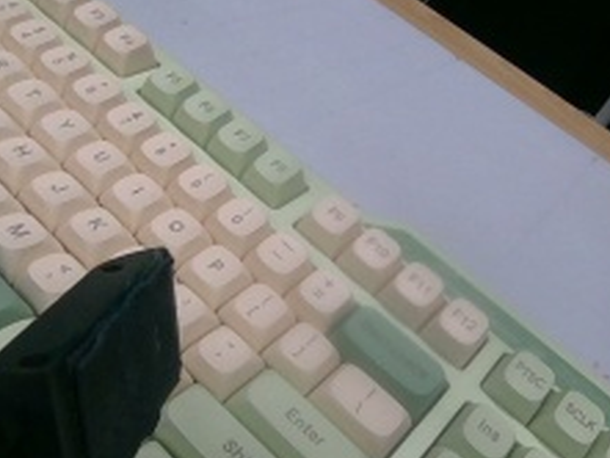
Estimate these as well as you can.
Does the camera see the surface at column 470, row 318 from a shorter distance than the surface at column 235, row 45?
Yes
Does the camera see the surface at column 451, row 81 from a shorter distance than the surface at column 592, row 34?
Yes
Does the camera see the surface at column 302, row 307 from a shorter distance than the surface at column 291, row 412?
No
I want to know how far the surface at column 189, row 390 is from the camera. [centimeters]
15.7 centimeters.
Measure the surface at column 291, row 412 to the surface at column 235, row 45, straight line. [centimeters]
Roughly 24.5 centimeters.
